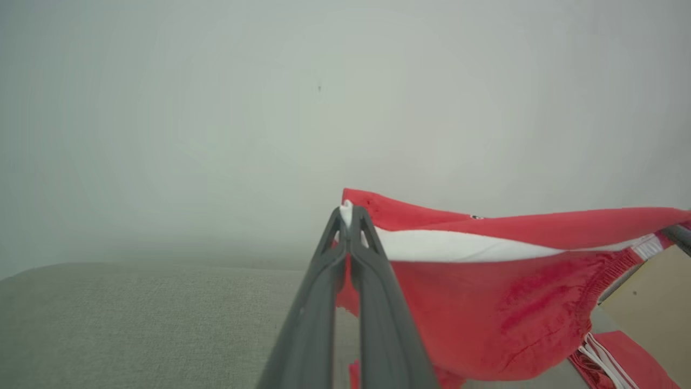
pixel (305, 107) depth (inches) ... 15.7
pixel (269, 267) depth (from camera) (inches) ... 21.3
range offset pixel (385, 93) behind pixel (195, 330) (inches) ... 5.9
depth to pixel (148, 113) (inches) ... 14.0
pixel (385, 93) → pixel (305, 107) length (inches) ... 5.0
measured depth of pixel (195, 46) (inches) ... 12.9
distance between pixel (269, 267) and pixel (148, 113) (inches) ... 13.6
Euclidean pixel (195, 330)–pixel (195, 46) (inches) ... 13.1
